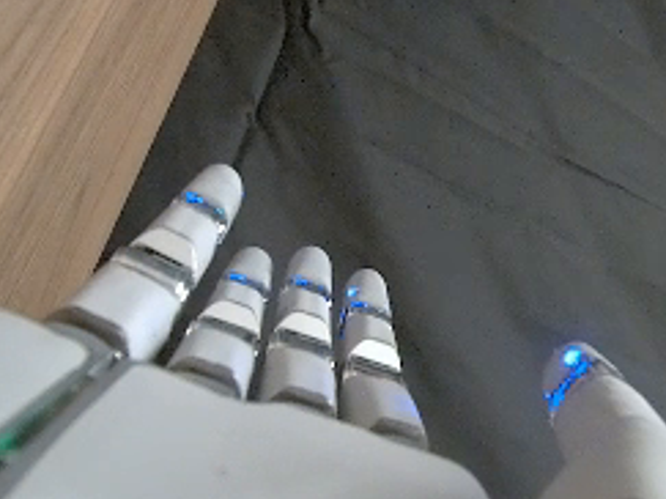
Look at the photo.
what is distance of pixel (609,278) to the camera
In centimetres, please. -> About 59 centimetres
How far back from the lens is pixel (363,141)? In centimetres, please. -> About 57 centimetres
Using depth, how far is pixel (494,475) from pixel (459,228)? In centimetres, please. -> About 21 centimetres
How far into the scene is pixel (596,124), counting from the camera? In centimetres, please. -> About 63 centimetres
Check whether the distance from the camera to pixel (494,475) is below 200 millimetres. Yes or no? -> No
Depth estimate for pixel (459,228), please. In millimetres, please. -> About 566 millimetres
